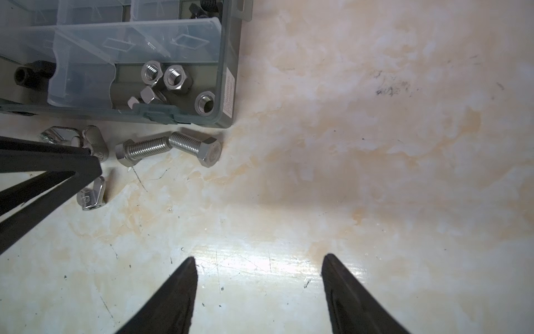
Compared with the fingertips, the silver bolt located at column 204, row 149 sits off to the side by 5.3 cm left.
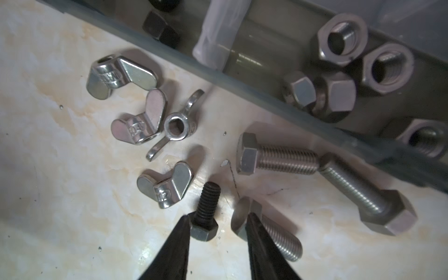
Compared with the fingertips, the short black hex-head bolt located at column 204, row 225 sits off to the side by 1.2 cm left.
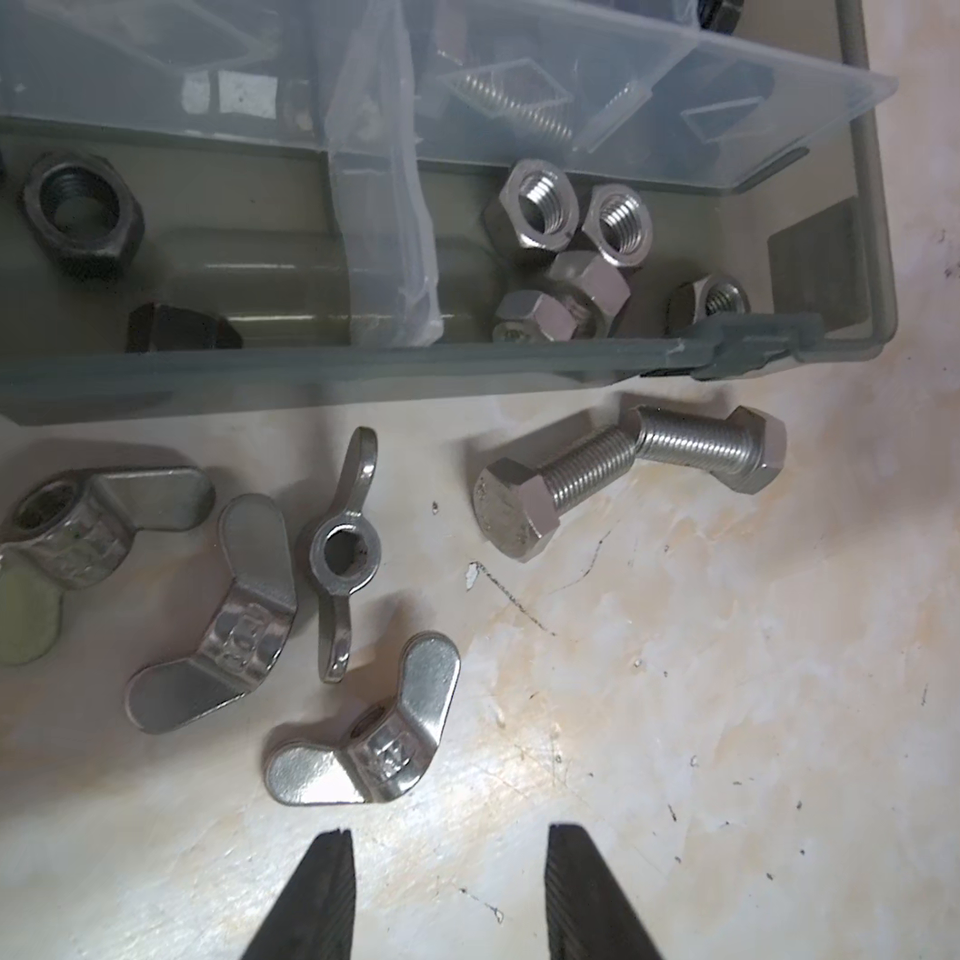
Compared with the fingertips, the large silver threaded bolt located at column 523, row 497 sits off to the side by 2.2 cm right.
